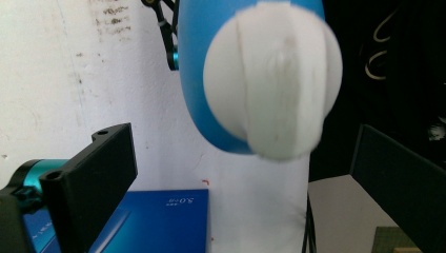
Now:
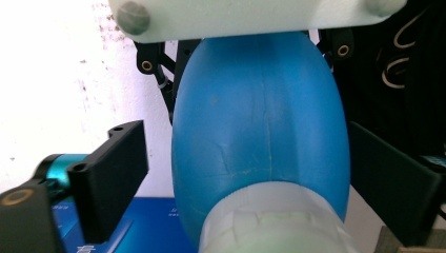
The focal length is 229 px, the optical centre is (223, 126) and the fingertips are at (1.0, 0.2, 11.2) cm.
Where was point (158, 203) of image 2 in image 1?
[154, 196]
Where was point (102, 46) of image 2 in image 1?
[98, 40]
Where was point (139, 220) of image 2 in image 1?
[136, 211]
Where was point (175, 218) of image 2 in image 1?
[173, 207]
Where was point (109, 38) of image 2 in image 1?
[106, 31]
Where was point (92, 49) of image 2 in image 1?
[88, 42]
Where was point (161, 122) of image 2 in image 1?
[157, 113]
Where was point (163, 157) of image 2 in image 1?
[159, 148]
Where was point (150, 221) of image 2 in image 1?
[147, 211]
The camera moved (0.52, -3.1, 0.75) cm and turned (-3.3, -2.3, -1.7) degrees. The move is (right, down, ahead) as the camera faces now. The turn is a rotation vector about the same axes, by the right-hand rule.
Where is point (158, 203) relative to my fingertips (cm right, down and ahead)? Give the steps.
Match in image 1: (154, 196)
Lens distortion: small
With the camera's turn undone = (154, 196) rotated by (3.3, 2.3, 1.7) degrees = (163, 179)
Disparity in y = 179 - 203 = -24 px
Pixels from centre = 179 - 126 = 53 px
Depth = (focal length * move down - pixels from centre * move ahead) / disparity = (229 * (-3.1) - 53 * 0.75) / (-24) = (-709.9 - 39.75) / (-24) = -749.65 / (-24) = 31.2 cm
Right of the camera = (x - centre x) * depth / focal length = (158 - 223) * 31.2 / 229 = -8.9 cm
Down from the camera = (y - centre y) * depth / focal length = (203 - 126) * 31.2 / 229 = 10.5 cm
From the fingertips = (right, down, depth) - fingertips = (-8.9, 10.5, 31.2) - (1.0, 0.2, 11.2) = (-9.9, 10.3, 20.0) cm
Is that point where the fingertips would close? no
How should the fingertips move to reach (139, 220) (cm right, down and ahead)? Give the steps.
Match in image 1: (136, 211)
Lens distortion: small
With the camera's turn undone = (136, 211) rotated by (3.3, 2.3, 1.7) degrees = (146, 193)
Disparity in y = 193 - 220 = -27 px
Pixels from centre = 193 - 126 = 67 px
Depth = (focal length * move down - pixels from centre * move ahead) / disparity = (229 * (-3.1) - 67 * 0.75) / (-27) = (-709.9 - 50.25) / (-27) = -760.15 / (-27) = 28.2 cm
Right of the camera = (x - centre x) * depth / focal length = (139 - 223) * 28.2 / 229 = -10.3 cm
Down from the camera = (y - centre y) * depth / focal length = (220 - 126) * 28.2 / 229 = 11.6 cm
From the fingertips = (right, down, depth) - fingertips = (-10.3, 11.6, 28.2) - (1.0, 0.2, 11.2) = (-11.3, 11.4, 17.0) cm
Is that point where the fingertips would close? no
